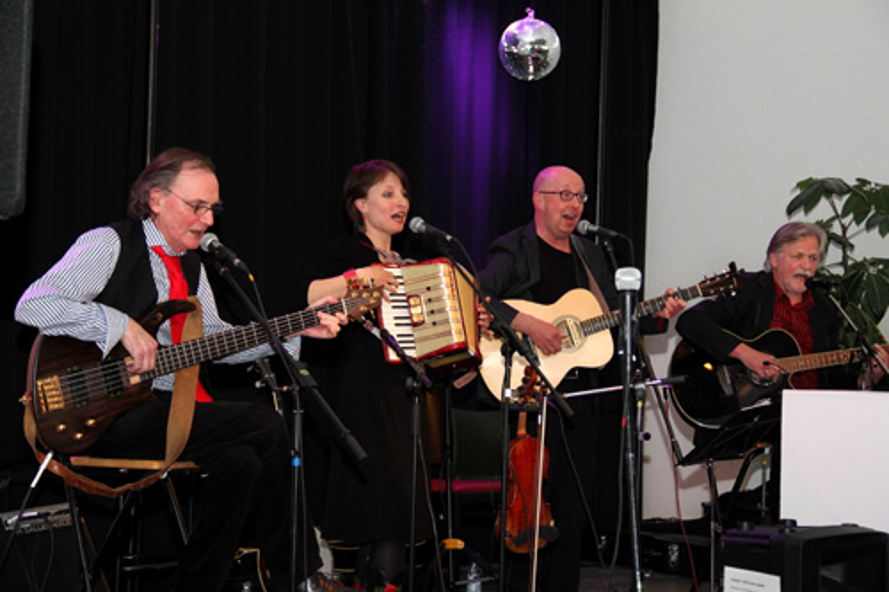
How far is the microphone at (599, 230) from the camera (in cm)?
407.8
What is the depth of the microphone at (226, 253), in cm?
313.6
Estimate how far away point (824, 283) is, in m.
4.75
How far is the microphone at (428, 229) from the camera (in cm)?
340.3
